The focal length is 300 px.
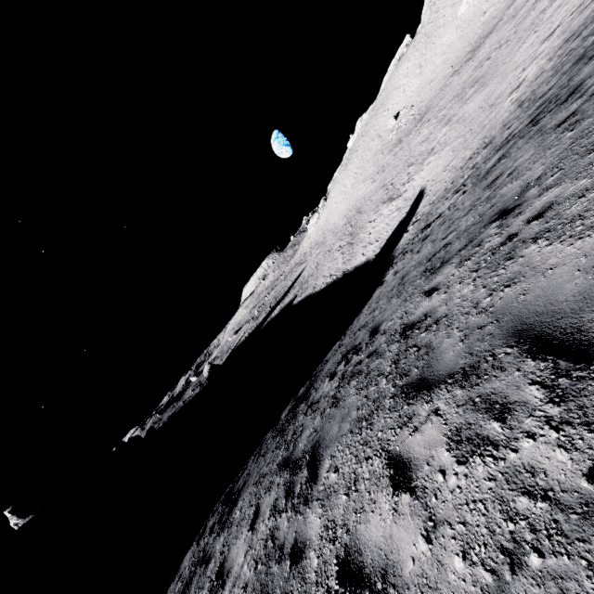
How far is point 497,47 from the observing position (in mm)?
30219

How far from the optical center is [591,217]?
325cm

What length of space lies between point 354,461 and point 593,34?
15.4 meters

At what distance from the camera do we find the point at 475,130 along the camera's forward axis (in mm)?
23344

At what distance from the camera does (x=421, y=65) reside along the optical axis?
188ft

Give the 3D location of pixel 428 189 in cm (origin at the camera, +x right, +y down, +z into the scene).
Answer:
(1244, -1016, 2814)

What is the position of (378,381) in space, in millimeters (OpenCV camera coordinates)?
(1460, 1527, 5340)

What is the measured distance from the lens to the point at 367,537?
2.98m

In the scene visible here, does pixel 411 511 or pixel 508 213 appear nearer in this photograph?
pixel 411 511

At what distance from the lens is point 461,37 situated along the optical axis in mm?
47812

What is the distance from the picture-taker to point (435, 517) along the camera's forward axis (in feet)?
8.06

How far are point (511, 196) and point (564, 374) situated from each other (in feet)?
17.3

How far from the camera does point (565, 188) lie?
4188 millimetres

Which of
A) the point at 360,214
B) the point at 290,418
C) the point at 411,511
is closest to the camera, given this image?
the point at 411,511

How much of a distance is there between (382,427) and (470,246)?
13.9 ft

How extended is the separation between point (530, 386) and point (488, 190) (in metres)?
7.99

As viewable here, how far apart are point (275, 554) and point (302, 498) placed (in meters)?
0.78

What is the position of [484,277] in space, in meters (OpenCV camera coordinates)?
(2.87, -0.29, 4.54)

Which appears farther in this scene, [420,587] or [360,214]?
[360,214]

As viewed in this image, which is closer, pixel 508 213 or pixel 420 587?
pixel 420 587

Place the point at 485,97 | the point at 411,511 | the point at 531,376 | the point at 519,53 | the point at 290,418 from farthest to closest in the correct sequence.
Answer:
the point at 485,97
the point at 519,53
the point at 290,418
the point at 411,511
the point at 531,376

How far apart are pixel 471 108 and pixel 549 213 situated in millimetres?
31989

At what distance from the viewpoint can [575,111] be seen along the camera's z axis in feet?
20.6
